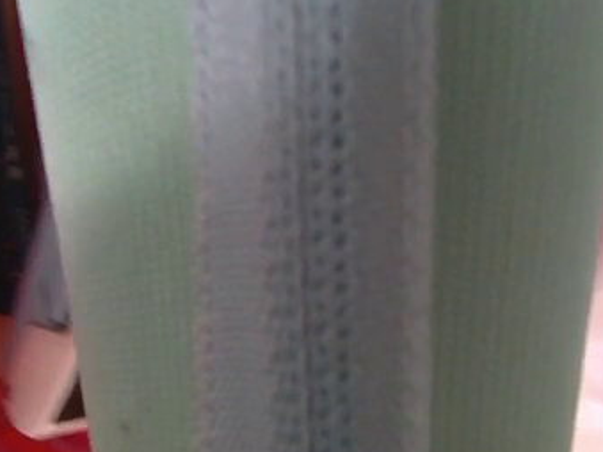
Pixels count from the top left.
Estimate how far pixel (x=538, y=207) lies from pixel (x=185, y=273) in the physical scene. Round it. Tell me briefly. The distance is about 3cm.
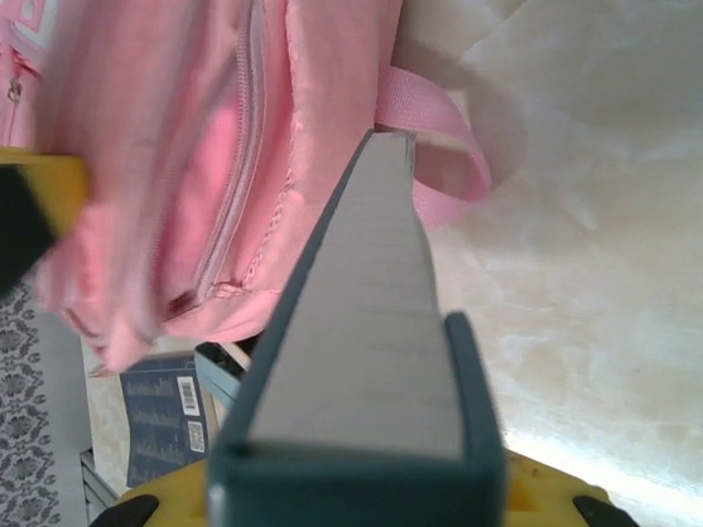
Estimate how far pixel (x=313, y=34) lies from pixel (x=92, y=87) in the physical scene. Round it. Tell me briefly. The distance is about 11cm.
